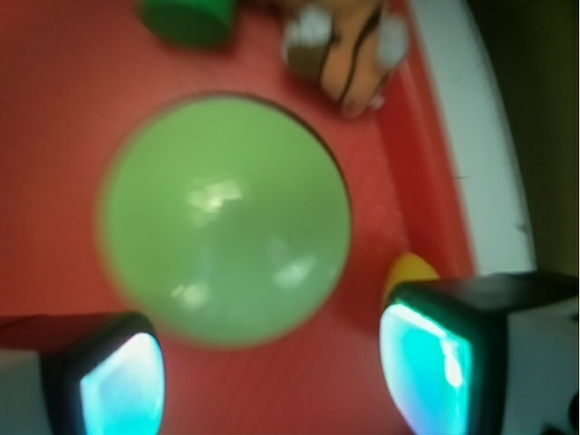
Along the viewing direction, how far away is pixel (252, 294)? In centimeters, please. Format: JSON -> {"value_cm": 8.5}
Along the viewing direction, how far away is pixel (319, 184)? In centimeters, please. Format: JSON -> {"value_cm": 8.4}
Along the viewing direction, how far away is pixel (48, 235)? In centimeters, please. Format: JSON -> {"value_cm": 11.2}
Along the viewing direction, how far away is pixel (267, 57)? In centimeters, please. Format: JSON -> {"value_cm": 11.2}
